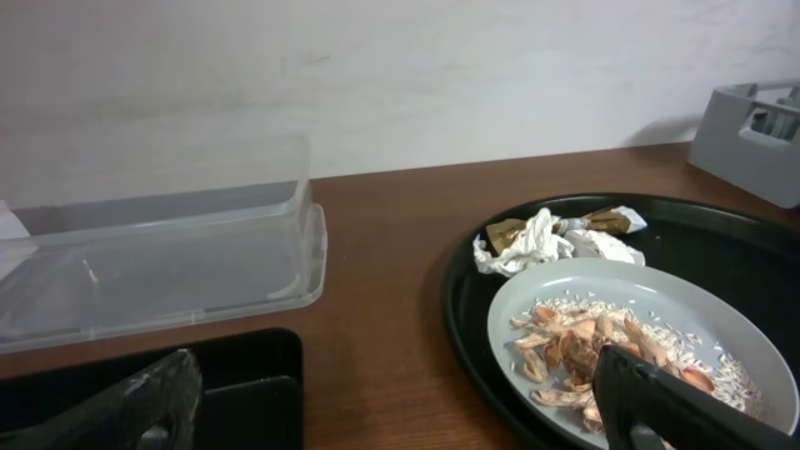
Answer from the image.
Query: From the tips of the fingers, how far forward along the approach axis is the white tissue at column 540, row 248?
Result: 25 cm.
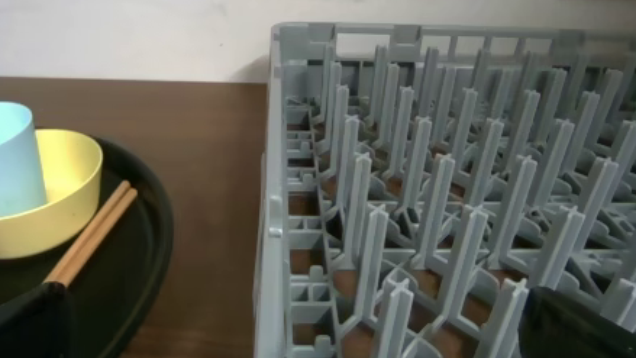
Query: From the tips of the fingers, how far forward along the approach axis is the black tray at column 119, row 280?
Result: 17 cm.
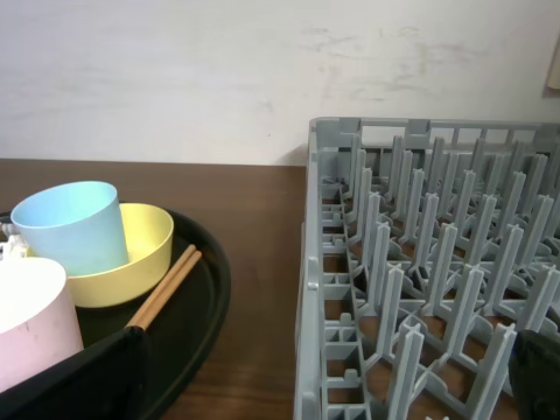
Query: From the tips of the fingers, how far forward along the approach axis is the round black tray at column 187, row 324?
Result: 17 cm.
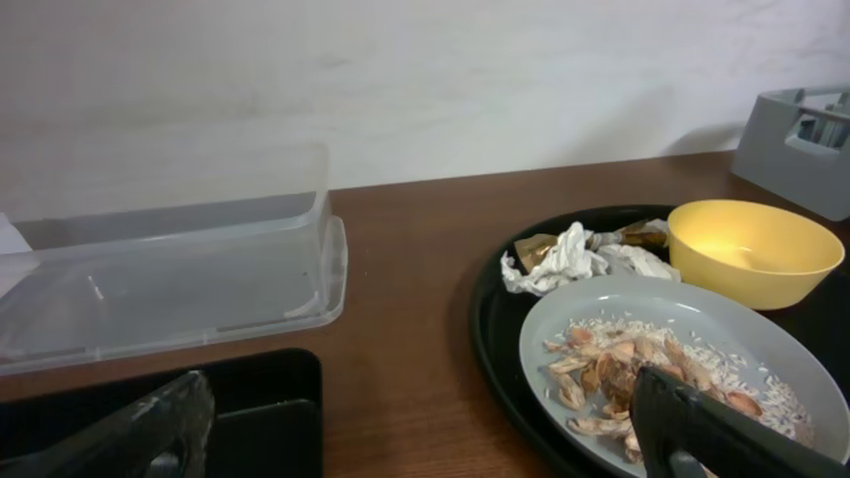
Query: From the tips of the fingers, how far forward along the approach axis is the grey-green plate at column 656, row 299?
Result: 22 cm.
